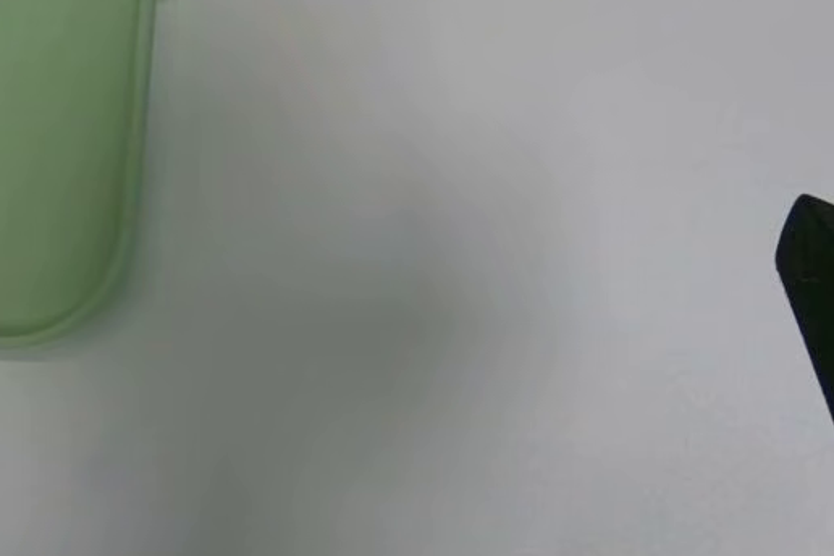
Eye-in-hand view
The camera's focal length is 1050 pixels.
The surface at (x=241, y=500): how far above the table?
Roughly 0.000 m.
